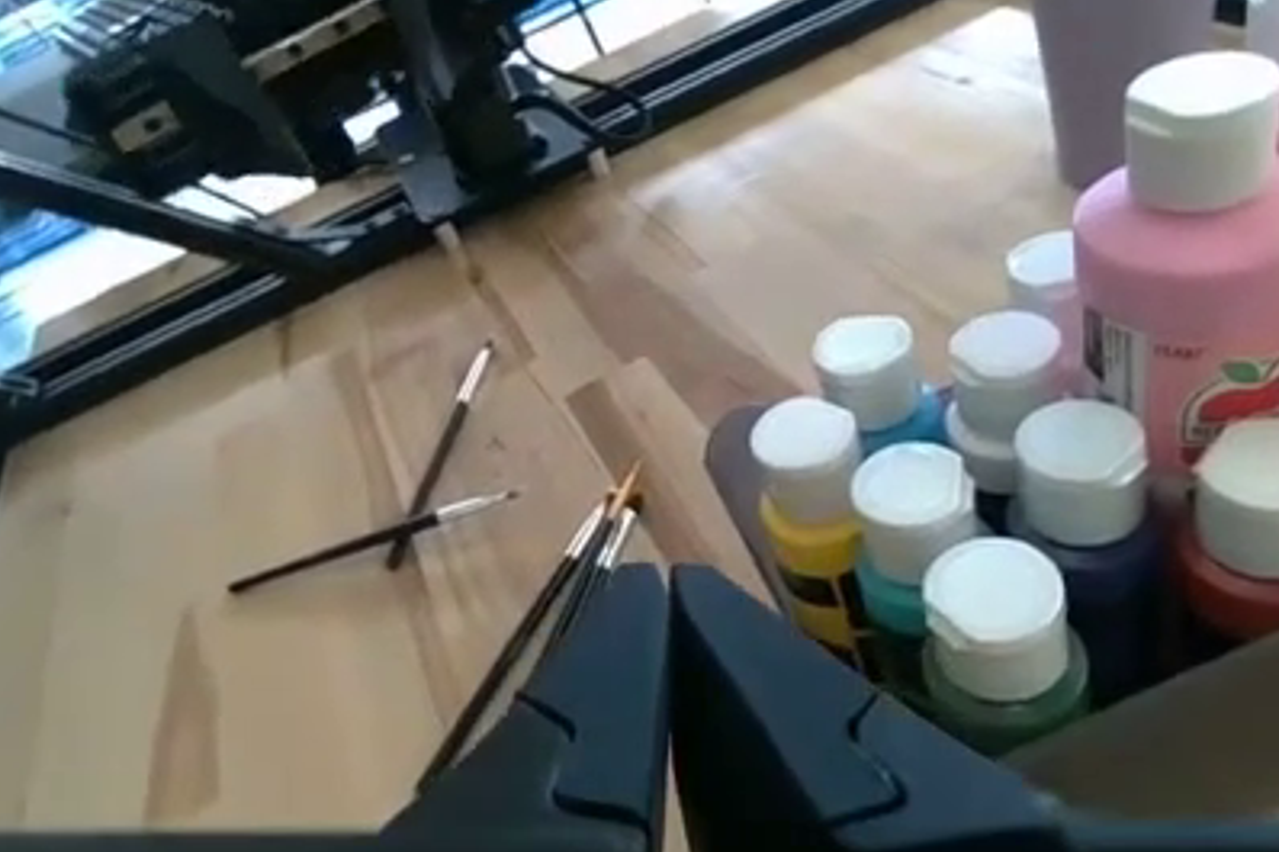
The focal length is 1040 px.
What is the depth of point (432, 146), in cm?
72.1
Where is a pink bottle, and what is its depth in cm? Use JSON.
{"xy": [1206, 226], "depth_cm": 21.4}
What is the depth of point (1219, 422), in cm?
23.1
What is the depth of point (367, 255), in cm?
66.7
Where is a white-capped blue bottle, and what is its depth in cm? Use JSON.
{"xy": [862, 355], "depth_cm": 28.1}
